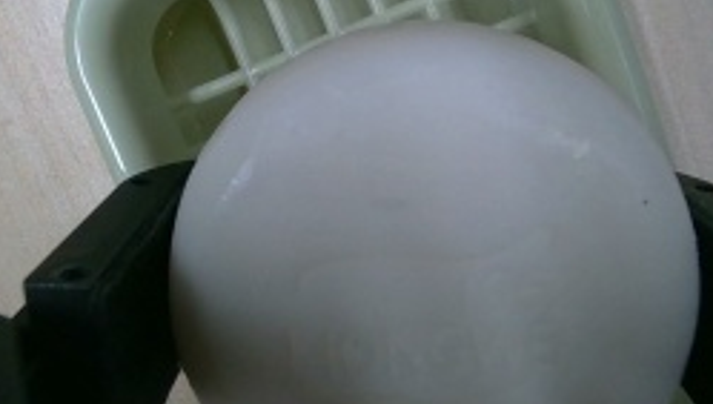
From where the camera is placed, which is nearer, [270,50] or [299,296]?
[299,296]

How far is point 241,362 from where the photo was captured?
0.07 m

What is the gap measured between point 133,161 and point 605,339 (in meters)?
0.07

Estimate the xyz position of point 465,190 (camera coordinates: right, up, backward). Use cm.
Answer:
(1.1, 0.1, -6.5)

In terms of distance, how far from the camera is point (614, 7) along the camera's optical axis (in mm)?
92

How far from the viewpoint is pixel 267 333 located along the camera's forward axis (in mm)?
70

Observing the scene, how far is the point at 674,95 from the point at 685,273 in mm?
67

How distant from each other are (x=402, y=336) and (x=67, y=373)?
36 millimetres

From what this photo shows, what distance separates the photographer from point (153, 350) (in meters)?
0.08

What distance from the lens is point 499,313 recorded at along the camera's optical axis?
0.07 meters

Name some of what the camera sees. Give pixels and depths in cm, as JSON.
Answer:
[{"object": "rounded white soap bar", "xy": [433, 270], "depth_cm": 6.6}]

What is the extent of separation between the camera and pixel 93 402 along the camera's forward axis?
0.07m

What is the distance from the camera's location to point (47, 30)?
129mm

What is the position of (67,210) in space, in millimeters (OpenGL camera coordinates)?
(-64, -2, -138)

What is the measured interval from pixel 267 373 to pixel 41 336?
2.4 cm

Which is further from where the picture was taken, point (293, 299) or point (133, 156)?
point (133, 156)

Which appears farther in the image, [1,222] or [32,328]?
[1,222]

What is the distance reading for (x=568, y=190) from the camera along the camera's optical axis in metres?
0.07
